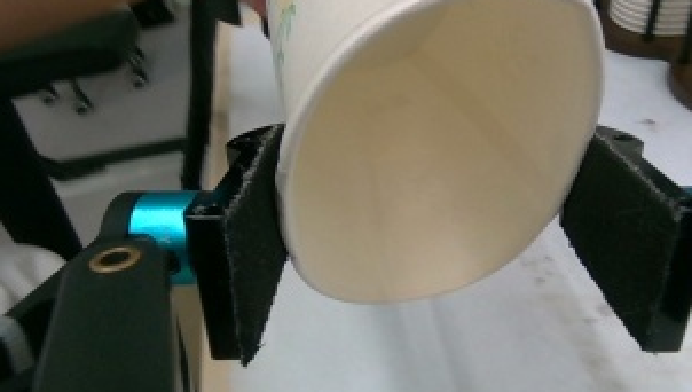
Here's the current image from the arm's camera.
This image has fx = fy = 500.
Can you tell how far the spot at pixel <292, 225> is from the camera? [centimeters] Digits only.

9.0

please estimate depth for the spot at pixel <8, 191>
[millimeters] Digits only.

448

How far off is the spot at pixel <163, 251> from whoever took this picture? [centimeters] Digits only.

7.5

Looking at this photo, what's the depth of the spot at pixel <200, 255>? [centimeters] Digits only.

7.2

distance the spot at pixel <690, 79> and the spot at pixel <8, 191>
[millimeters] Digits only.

533

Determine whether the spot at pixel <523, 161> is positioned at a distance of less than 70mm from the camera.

Nope.

